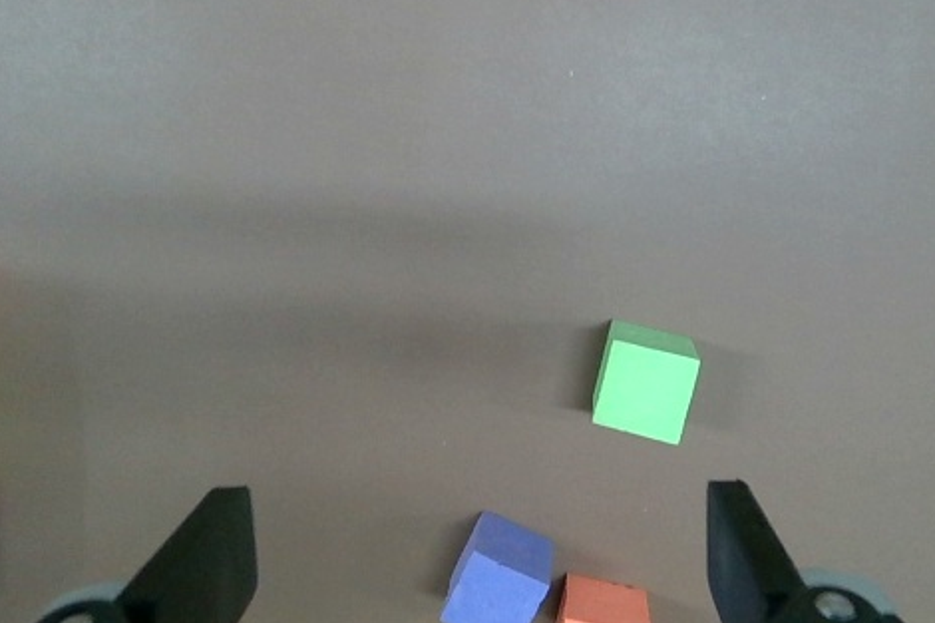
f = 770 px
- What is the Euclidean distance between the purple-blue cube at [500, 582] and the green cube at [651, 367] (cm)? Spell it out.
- eighteen centimetres
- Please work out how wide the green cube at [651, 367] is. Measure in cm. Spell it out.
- six centimetres
